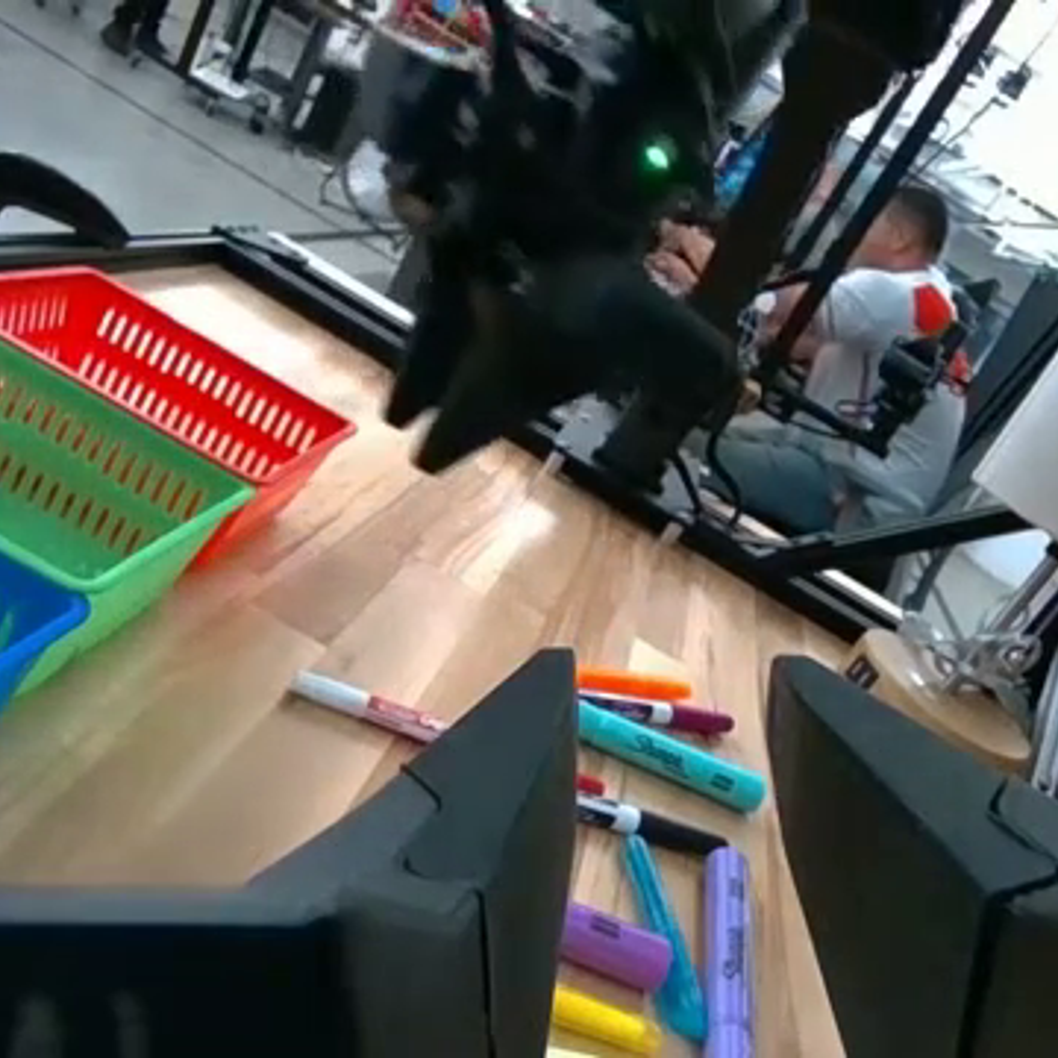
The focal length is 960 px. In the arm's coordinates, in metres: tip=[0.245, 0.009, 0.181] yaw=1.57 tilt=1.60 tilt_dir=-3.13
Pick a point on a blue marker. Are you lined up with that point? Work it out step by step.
Blue marker: pixel (677, 997)
Where the gripper would land if lowered vertically: below the picture
Gap right in the picture ≈ 0.115 m
Gap up in the picture ≈ 0.164 m
Picture right, in the arm's axes = (cos(yaw), sin(yaw)) = (cos(1.57), sin(1.57)) = (0.001, 1.000)
Picture up, in the arm's axes = (-sin(yaw), cos(yaw)) = (-1.000, 0.001)
Move = gap right × picture right + gap up × picture up = 0.115 × (0.001, 1.000) + 0.164 × (-1.000, 0.001) = (-0.164, 0.115) m
New position = tip + move = (0.245, 0.009) + (-0.164, 0.115) = (0.081, 0.124) m
Length of the move = √((-0.164)² + 0.115²) = 0.200 m
Lined up (within 0.02 m)? 0.200 ≥ 0.02, so no
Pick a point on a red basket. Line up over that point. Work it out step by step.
Red basket: pixel (57, 310)
Where the gripper would land if lowered vertically: below the picture
Gap right in the picture ≈ -0.238 m
Gap up in the picture ≈ 0.357 m
Picture right, in the arm's axes = (cos(yaw), sin(yaw)) = (cos(1.57), sin(1.57)) = (0.001, 1.000)
Picture up, in the arm's axes = (-sin(yaw), cos(yaw)) = (-1.000, 0.001)
Move = gap right × picture right + gap up × picture up = -0.238 × (0.001, 1.000) + 0.357 × (-1.000, 0.001) = (-0.357, -0.238) m
New position = tip + move = (0.245, 0.009) + (-0.357, -0.238) = (-0.112, -0.229) m
Length of the move = √((-0.357)² + (-0.238)²) = 0.429 m
Already lined up (within 0.02 m)? 0.429 ≥ 0.02, so no
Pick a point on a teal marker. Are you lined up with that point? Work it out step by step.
Teal marker: pixel (618, 736)
Where the gripper would land if lowered vertically: below the picture
Gap right in the picture ≈ 0.086 m
Gap up in the picture ≈ 0.298 m
Picture right, in the arm's axes = (cos(yaw), sin(yaw)) = (cos(1.57), sin(1.57)) = (0.001, 1.000)
Picture up, in the arm's axes = (-sin(yaw), cos(yaw)) = (-1.000, 0.001)
Move = gap right × picture right + gap up × picture up = 0.086 × (0.001, 1.000) + 0.298 × (-1.000, 0.001) = (-0.298, 0.086) m
New position = tip + move = (0.245, 0.009) + (-0.298, 0.086) = (-0.053, 0.095) m
Length of the move = √((-0.298)² + 0.086²) = 0.310 m
Lined up (within 0.02 m)? 0.310 ≥ 0.02, so no
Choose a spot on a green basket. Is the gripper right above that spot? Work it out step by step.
Green basket: pixel (98, 501)
Where the gripper would land if lowered vertically: below the picture
Gap right in the picture ≈ -0.154 m
Gap up in the picture ≈ 0.258 m
Picture right, in the arm's axes = (cos(yaw), sin(yaw)) = (cos(1.57), sin(1.57)) = (0.001, 1.000)
Picture up, in the arm's axes = (-sin(yaw), cos(yaw)) = (-1.000, 0.001)
Move = gap right × picture right + gap up × picture up = -0.154 × (0.001, 1.000) + 0.258 × (-1.000, 0.001) = (-0.258, -0.154) m
New position = tip + move = (0.245, 0.009) + (-0.258, -0.154) = (-0.013, -0.145) m
Length of the move = √((-0.258)² + (-0.154)²) = 0.300 m
Lined up (within 0.02 m)? 0.300 ≥ 0.02, so no
